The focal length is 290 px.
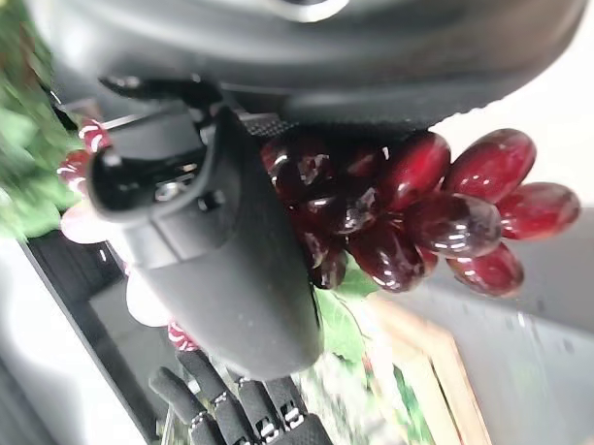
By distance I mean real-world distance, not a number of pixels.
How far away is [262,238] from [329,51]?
1.55 inches

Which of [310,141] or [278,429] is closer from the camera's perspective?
[310,141]

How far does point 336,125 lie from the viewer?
0.316 feet

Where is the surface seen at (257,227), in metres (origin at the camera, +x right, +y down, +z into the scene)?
(-0.009, 0.001, 0.066)

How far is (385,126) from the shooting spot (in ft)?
0.315

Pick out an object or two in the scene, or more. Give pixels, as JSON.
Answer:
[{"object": "red grapes", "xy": [426, 213]}]

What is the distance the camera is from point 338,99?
0.058m

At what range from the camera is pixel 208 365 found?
0.233m

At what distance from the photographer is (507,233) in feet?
0.352

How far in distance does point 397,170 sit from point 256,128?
0.160 ft

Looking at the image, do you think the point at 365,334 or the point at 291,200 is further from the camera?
the point at 365,334

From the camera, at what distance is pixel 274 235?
73mm

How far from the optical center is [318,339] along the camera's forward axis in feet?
0.345

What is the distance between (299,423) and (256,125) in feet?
0.671

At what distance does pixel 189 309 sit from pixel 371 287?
0.082 meters

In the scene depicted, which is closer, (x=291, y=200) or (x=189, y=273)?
(x=189, y=273)

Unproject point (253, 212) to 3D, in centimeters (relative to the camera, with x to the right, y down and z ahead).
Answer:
(-1.0, -0.2, 6.4)

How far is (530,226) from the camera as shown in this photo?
0.101m
